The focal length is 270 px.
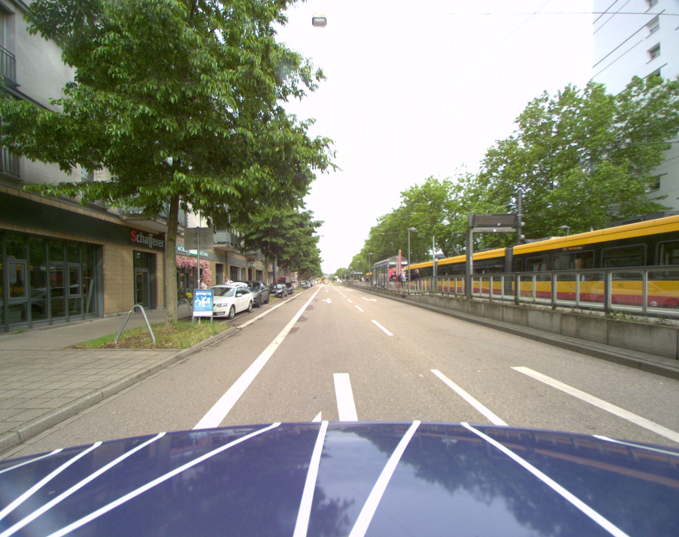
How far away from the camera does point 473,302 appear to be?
1023cm

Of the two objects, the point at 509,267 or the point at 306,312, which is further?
the point at 509,267

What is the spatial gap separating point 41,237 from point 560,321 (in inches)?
575

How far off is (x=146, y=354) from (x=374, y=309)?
10971 millimetres

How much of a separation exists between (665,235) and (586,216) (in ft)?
74.9

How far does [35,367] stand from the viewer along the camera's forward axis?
486cm

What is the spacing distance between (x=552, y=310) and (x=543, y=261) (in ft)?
43.2

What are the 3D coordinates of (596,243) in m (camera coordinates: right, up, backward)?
(10.56, 0.98, -11.92)

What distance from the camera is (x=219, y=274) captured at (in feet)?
75.8

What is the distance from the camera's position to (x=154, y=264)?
545 inches

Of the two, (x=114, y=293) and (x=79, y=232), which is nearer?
(x=79, y=232)

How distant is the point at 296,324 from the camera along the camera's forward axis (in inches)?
413

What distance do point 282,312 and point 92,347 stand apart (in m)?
8.97

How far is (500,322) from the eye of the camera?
8427mm

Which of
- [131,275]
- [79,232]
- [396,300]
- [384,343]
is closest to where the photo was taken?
[384,343]

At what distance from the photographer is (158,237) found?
13.9 meters

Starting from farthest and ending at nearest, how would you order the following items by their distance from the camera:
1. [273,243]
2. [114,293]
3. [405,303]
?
[273,243] → [405,303] → [114,293]

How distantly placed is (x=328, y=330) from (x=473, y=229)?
661 centimetres

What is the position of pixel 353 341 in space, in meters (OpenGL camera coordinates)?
(0.37, -2.04, -7.54)

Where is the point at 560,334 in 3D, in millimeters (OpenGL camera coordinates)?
(4935, -1492, -6295)

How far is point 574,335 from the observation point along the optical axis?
596 cm

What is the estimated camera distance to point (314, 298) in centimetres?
2515

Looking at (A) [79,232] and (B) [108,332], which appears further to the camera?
(A) [79,232]
